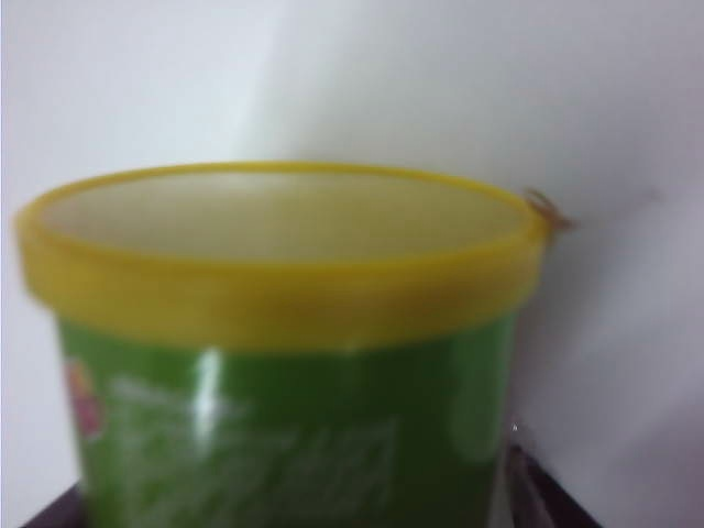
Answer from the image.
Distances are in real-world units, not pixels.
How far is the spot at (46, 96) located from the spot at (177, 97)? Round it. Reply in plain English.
About 5 cm apart.
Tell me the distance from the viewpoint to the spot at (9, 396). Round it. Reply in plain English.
About 19 cm.
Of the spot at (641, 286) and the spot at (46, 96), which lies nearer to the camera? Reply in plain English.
The spot at (641, 286).
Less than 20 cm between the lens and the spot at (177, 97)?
Yes.
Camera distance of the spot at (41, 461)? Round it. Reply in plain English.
Estimated at 19 cm.
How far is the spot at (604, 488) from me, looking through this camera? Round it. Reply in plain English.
11 cm, roughly.
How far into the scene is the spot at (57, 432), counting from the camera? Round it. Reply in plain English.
Approximately 18 cm.
